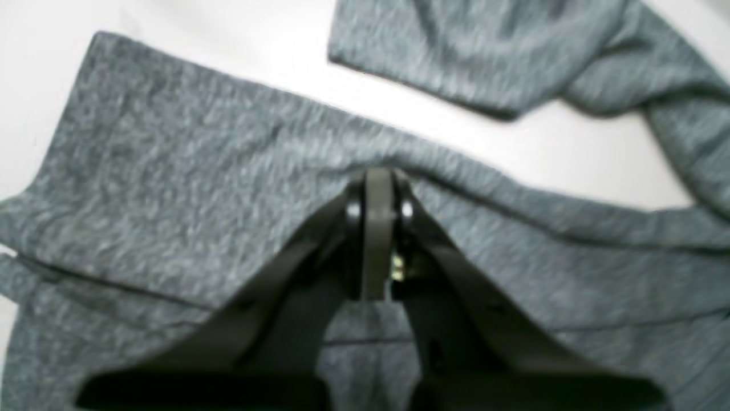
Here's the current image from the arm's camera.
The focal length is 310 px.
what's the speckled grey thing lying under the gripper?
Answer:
it's a piece of soft heathered fabric, probably a garment.
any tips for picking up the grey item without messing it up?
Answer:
pinch it lightly near an edge and lift slowly so it doesn't bunch up or drag.
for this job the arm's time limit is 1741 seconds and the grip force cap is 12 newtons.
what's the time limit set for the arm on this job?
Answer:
the time limit is 1741 seconds.
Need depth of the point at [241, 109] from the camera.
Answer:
15.5 cm
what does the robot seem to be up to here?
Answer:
it looks like it's handling some cloth, maybe to fold it or straighten it out.
